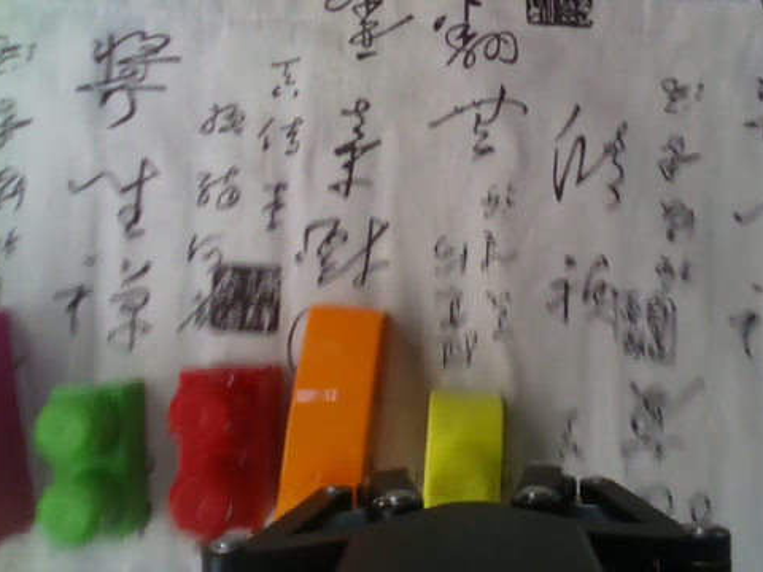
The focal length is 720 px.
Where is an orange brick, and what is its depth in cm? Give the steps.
Location: (333, 405)
Edge pixels: (290, 409), (372, 419)
Apparent size = sqrt((372 - 290)^2 + (419 - 409)^2) = 83 px
Real size ≈ 3.3 cm
Depth = focal length * real size / apparent size = 720 * 3.3 / 83 = 28.6 cm
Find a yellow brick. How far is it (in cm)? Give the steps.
Location: (464, 448)
Edge pixels: (427, 447), (503, 451)
Apparent size = sqrt((503 - 427)^2 + (451 - 447)^2) = 76 px
Real size ≈ 3.1 cm
Depth = focal length * real size / apparent size = 720 * 3.1 / 76 = 29.4 cm
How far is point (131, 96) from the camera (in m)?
0.325
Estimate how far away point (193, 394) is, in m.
0.267
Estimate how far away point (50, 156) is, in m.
0.323
